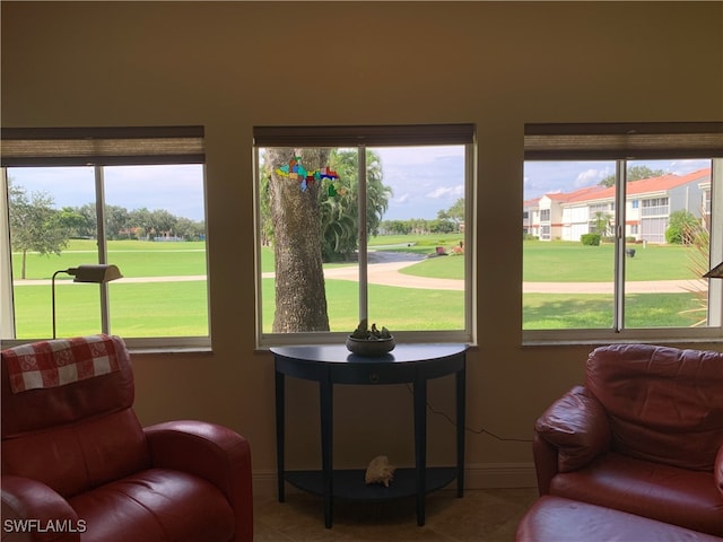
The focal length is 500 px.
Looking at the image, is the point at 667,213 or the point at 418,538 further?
the point at 667,213

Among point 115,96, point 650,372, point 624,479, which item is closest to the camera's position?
point 624,479

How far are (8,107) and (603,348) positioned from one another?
3.32 m

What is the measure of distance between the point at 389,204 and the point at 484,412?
1.30 meters

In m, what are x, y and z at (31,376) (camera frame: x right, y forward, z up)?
(-1.28, 1.93, -0.41)

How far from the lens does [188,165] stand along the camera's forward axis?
2850mm

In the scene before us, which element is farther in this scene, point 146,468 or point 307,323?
point 307,323

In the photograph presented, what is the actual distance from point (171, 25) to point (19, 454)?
2184 millimetres

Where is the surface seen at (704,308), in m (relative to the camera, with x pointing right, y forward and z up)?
(2.05, 2.99, -0.23)

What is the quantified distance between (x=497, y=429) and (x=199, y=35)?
8.93 feet

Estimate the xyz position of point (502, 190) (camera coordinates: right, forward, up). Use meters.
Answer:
(0.77, 2.75, 0.44)

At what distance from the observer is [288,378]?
2.81 meters

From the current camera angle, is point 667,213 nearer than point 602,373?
No

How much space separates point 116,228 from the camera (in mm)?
2902

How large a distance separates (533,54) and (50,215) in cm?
287

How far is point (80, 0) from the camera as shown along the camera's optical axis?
105 inches

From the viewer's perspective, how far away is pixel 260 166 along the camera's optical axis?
286 cm

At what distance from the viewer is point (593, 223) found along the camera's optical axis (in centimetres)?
293

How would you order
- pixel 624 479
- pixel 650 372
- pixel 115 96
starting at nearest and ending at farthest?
pixel 624 479, pixel 650 372, pixel 115 96

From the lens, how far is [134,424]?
2.19 meters

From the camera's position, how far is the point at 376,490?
8.13 feet

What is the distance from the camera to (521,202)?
276 centimetres

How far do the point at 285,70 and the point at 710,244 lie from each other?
2.66m
